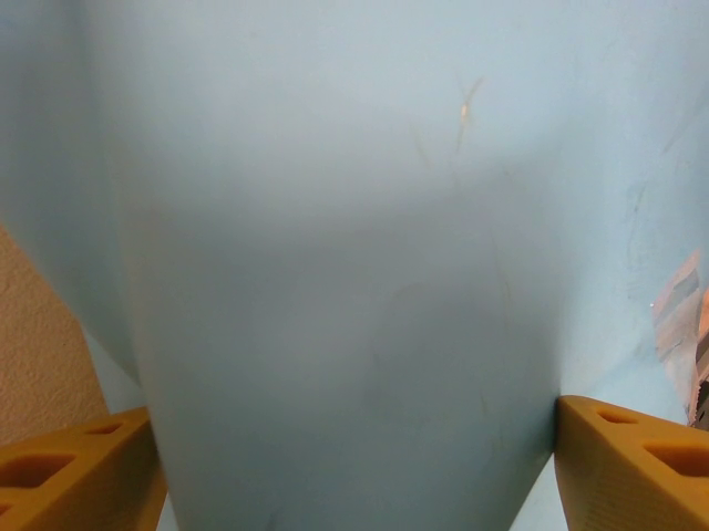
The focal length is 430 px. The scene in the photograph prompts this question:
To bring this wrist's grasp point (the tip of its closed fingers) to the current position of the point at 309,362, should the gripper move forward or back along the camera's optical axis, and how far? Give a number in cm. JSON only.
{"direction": "back", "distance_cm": 2.5}

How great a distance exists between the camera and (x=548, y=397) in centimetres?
9.3

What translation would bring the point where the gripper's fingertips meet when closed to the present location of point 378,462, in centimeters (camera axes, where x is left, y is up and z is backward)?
(-0.4, -0.1, 1.8)

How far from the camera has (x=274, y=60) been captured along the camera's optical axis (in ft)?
0.206

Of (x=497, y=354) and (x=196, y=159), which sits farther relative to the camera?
(x=497, y=354)

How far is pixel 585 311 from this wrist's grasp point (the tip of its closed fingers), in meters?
0.058

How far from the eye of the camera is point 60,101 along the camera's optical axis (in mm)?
67

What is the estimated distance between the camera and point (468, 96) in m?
0.076

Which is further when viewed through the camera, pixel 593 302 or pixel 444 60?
pixel 593 302

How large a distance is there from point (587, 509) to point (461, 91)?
0.269 ft

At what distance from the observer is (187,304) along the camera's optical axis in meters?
0.065

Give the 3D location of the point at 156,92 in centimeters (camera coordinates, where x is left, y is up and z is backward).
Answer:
(2.8, 2.4, -6.1)

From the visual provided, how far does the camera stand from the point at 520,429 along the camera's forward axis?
0.088 meters

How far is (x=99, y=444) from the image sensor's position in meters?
0.074

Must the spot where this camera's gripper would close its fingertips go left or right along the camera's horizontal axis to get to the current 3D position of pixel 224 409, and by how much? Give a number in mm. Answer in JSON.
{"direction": "left", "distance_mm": 21}

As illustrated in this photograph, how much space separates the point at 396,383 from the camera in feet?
0.246

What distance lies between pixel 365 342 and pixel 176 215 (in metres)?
0.036

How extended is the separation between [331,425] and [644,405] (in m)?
0.103

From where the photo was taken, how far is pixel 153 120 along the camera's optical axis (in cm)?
6.2

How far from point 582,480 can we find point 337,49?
91 millimetres

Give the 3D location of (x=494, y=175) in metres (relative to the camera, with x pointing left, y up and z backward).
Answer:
(-0.027, 0.016, -0.080)

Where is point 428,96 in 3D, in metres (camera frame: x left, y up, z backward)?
(-0.013, 0.028, -0.072)

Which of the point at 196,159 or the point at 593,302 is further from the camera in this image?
the point at 593,302

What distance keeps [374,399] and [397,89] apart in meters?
0.052

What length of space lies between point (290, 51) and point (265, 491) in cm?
6.9
